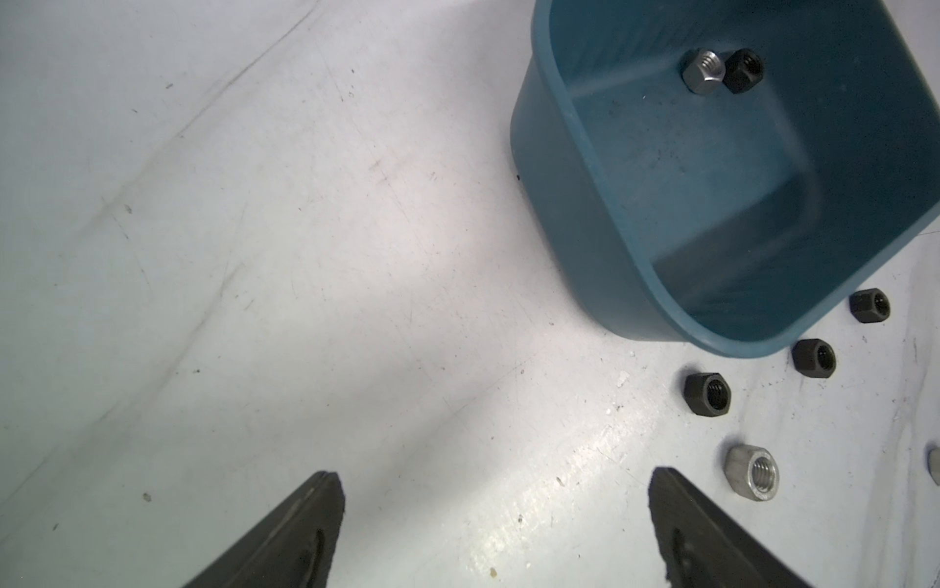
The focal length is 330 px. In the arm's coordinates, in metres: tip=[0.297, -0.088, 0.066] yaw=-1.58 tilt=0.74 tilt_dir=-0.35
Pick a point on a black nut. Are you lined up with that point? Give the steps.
Black nut: pixel (814, 356)
Going straight down, the gripper lands at: (446, 443)
Error right in the picture ≈ 0.231 m
Error up in the picture ≈ 0.036 m
Picture right, in the arm's axes = (cos(yaw), sin(yaw)) = (cos(-1.58), sin(-1.58)) = (-0.009, -1.000)
Picture up, in the arm's axes = (-sin(yaw), cos(yaw)) = (1.000, -0.009)
Move = error right × picture right + error up × picture up = 0.231 × (-0.009, -1.000) + 0.036 × (1.000, -0.009) = (0.034, -0.231) m
Target = tip + move = (0.297, -0.088) + (0.034, -0.231) = (0.331, -0.319) m
Length of the move = √(0.034² + (-0.231)²) = 0.233 m
Lined up (within 0.02 m)? 0.233 ≥ 0.02, so no
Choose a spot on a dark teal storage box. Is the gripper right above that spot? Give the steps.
Dark teal storage box: pixel (722, 209)
Going straight down, the gripper lands at: (446, 443)
Error right in the picture ≈ 0.178 m
Error up in the picture ≈ 0.125 m
Picture right, in the arm's axes = (cos(yaw), sin(yaw)) = (cos(-1.58), sin(-1.58)) = (-0.009, -1.000)
Picture up, in the arm's axes = (-sin(yaw), cos(yaw)) = (1.000, -0.009)
Move = error right × picture right + error up × picture up = 0.178 × (-0.009, -1.000) + 0.125 × (1.000, -0.009) = (0.123, -0.179) m
Target = tip + move = (0.297, -0.088) + (0.123, -0.179) = (0.420, -0.267) m
Length of the move = √(0.123² + (-0.179)²) = 0.217 m
Lined up (within 0.02 m)? 0.217 ≥ 0.02, so no
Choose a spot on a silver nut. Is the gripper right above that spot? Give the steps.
Silver nut: pixel (752, 472)
Going straight down, the gripper lands at: (446, 443)
Error right in the picture ≈ 0.174 m
Error up in the picture ≈ -0.023 m
Picture right, in the arm's axes = (cos(yaw), sin(yaw)) = (cos(-1.58), sin(-1.58)) = (-0.009, -1.000)
Picture up, in the arm's axes = (-sin(yaw), cos(yaw)) = (1.000, -0.009)
Move = error right × picture right + error up × picture up = 0.174 × (-0.009, -1.000) + (-0.023) × (1.000, -0.009) = (-0.025, -0.174) m
Target = tip + move = (0.297, -0.088) + (-0.025, -0.174) = (0.272, -0.262) m
Length of the move = √((-0.025)² + (-0.174)²) = 0.176 m
Lined up (within 0.02 m)? 0.176 ≥ 0.02, so no
